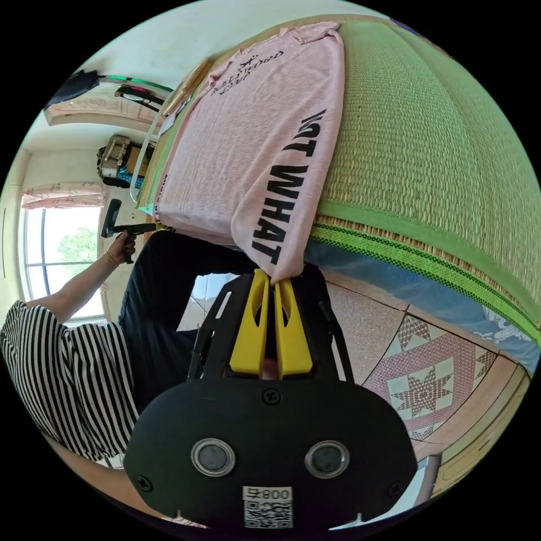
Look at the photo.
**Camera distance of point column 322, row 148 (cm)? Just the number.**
11

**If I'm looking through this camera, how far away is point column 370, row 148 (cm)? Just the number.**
9

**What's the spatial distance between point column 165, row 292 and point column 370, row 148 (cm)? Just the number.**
66

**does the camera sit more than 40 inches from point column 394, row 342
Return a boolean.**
False

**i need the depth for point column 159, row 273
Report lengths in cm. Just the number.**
50

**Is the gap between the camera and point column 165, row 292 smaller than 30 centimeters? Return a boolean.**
False

